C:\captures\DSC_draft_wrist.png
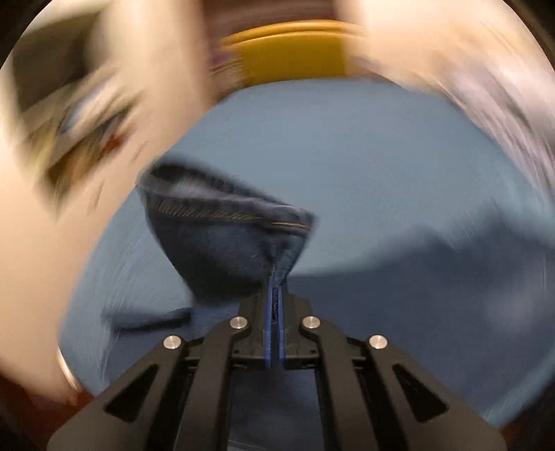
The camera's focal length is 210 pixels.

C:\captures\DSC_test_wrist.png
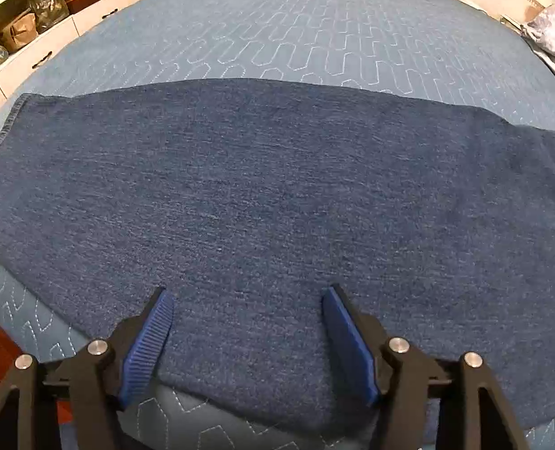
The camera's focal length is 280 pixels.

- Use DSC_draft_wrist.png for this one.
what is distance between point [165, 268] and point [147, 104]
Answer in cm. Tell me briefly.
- Just about 169.3 cm.
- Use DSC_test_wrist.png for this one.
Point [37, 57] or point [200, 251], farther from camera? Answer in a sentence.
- That's point [37, 57].
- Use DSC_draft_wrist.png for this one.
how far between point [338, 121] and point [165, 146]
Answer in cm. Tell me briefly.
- roughly 157.2 cm
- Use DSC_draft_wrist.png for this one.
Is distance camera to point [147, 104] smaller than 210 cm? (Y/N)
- Y
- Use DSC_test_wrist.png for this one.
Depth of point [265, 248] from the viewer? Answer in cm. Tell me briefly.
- Around 13.7 cm.
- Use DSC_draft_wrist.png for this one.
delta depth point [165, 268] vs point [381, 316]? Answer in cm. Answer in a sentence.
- It's 8.4 cm deeper.
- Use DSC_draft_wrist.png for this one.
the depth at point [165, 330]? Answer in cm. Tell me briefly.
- Looks like 22.1 cm.
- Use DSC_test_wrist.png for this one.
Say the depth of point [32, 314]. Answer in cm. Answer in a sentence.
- The camera is 12.0 cm from point [32, 314].
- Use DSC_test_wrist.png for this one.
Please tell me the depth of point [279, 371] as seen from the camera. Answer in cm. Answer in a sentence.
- It's about 10.6 cm away.
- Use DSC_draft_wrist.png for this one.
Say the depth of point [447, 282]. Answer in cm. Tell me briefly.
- Depth: 20.9 cm.
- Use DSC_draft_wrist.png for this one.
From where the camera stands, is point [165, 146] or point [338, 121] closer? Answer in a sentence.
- Point [338, 121] is closest.
